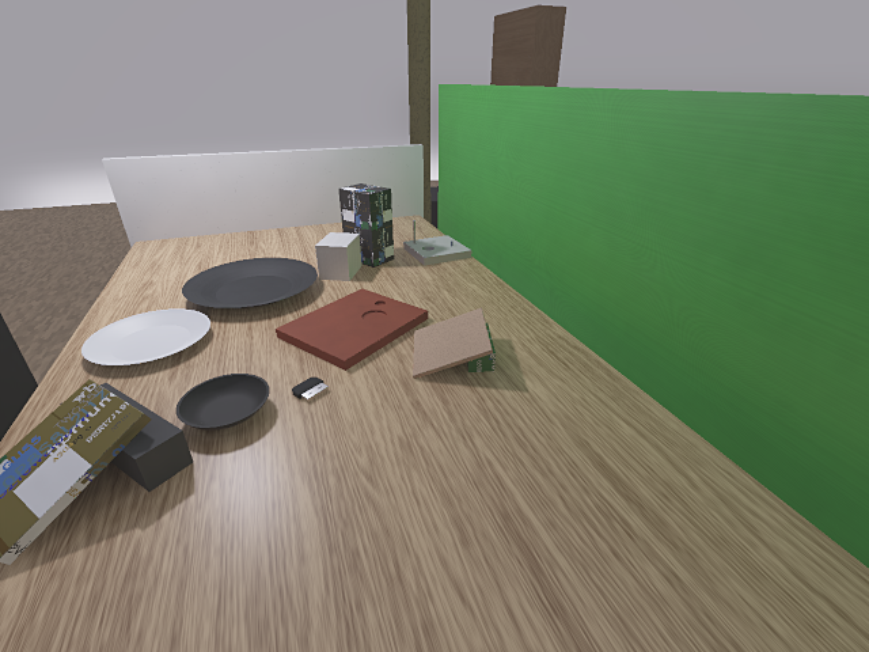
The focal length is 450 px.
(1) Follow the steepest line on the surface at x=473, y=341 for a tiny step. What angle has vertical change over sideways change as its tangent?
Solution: Approximately 21°.
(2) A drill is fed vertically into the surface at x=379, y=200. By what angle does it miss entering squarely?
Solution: Approximately 89°.
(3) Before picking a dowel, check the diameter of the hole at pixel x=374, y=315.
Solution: Approximately 37mm.
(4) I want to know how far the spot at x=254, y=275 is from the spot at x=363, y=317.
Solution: Approximately 281mm.
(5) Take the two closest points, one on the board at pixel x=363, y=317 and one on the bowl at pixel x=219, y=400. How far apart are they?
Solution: Approximately 86mm.
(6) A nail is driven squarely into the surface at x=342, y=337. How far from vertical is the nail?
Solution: Approximately 0°.
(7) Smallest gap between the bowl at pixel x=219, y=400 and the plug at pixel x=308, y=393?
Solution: Approximately 27mm.
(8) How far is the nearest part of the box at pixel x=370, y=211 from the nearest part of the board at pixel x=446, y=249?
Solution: Approximately 41mm.
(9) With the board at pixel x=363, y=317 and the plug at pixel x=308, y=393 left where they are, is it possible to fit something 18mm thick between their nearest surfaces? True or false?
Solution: True.
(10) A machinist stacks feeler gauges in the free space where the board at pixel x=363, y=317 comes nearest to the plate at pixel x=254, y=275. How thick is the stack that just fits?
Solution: Approximately 55mm.
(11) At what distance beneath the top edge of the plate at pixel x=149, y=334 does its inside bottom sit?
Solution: Approximately 12mm.
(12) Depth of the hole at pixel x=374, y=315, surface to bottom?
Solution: Approximately 3mm.
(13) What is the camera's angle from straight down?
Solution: Approximately 61°.
